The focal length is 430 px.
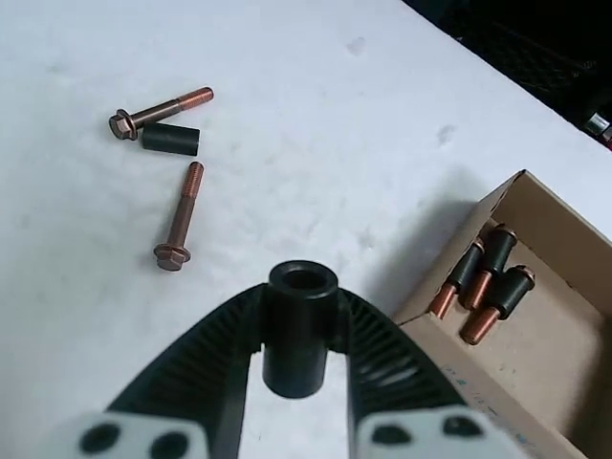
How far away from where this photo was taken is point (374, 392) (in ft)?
0.286

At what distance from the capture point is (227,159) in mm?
299

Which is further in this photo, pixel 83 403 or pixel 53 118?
pixel 53 118

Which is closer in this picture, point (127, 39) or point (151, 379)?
point (151, 379)

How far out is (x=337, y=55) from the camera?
367 millimetres

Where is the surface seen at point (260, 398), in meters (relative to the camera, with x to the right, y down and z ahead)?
(-0.022, 0.093, 0.230)

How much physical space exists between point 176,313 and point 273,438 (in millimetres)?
85

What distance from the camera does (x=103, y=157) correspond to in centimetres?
27.5

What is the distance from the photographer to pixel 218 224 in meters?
0.276

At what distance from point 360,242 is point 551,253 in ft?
0.457

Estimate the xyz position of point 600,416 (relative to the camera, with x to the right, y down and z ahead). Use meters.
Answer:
(0.193, 0.125, 0.278)

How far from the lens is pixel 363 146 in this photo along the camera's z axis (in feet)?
1.094

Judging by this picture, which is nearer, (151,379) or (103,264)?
(151,379)

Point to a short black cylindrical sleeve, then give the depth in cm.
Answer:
[303, 349], 12.4 cm

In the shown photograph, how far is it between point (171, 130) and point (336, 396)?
7.29 inches

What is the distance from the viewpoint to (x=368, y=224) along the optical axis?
304 mm

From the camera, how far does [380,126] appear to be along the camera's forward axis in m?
0.346

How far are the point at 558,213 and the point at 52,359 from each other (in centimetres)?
31.4
